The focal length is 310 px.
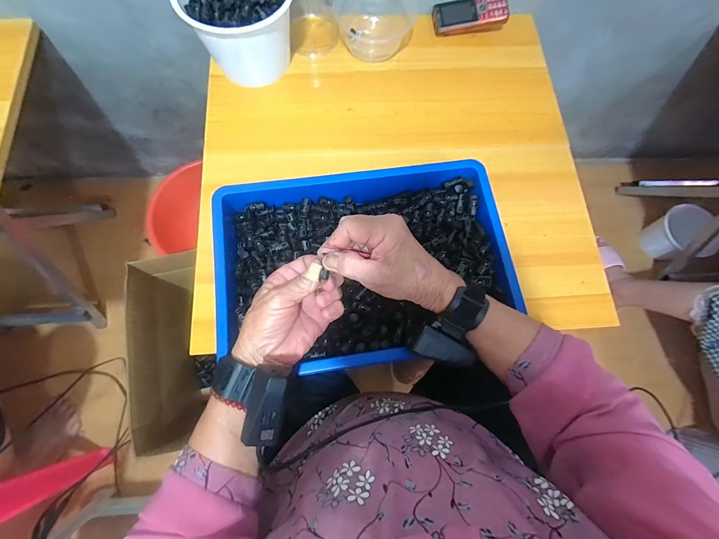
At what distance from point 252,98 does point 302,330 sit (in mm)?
424

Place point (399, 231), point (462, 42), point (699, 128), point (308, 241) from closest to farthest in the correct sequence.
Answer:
1. point (399, 231)
2. point (308, 241)
3. point (462, 42)
4. point (699, 128)

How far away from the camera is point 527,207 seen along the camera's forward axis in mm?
487

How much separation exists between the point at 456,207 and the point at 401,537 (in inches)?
14.65

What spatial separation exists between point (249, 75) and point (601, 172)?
121.1cm

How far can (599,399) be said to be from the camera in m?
0.281

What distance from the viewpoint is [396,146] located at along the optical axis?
0.526 m

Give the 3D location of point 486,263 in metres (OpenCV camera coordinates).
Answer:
(0.165, -0.008, 0.404)

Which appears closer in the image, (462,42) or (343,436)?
(343,436)

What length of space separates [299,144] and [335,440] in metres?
0.444

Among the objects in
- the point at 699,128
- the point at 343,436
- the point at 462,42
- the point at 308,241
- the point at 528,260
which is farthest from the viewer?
the point at 699,128

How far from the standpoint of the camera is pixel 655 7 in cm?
61.9

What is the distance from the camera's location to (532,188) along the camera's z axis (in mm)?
503

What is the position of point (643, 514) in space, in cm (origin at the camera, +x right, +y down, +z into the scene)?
(19.8, 17.1, 21.6)

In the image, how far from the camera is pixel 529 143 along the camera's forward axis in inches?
20.63

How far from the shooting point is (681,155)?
1.058 m

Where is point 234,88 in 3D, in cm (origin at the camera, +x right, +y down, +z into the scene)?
(-21.2, -30.7, 52.7)

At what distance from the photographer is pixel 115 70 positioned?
2.117ft

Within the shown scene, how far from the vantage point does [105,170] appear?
0.961 m

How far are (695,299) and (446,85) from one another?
2.487ft

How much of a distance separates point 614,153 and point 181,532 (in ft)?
4.772

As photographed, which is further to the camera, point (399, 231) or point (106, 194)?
point (106, 194)

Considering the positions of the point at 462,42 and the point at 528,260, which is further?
the point at 462,42
